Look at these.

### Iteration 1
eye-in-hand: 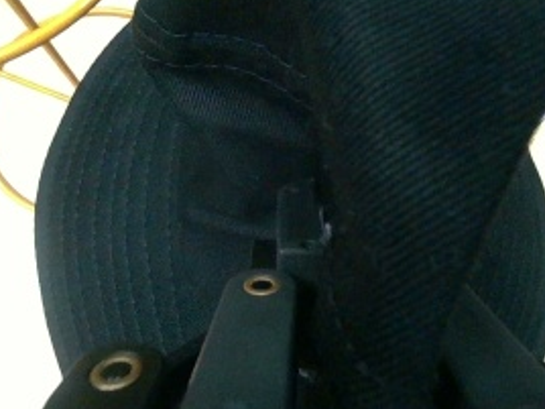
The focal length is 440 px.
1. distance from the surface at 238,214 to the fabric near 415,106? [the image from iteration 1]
8.9 cm

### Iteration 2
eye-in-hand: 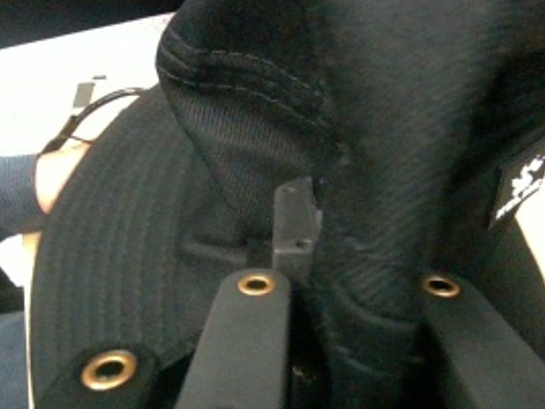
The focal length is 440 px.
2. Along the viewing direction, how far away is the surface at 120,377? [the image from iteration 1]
6.3 cm
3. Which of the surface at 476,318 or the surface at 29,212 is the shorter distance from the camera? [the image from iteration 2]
The surface at 476,318
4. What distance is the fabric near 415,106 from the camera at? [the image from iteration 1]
5.8 cm
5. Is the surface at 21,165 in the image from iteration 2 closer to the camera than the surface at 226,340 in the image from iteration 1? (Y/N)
N
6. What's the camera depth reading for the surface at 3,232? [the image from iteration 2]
41.8 cm
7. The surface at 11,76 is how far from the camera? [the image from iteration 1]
31.0 cm
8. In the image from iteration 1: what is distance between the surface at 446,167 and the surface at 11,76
33.9 cm
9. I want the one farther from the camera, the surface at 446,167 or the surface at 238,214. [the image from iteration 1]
The surface at 238,214
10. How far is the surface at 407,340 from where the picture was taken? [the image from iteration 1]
6.0 cm
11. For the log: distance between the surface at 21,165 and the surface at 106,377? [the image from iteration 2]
39.3 cm
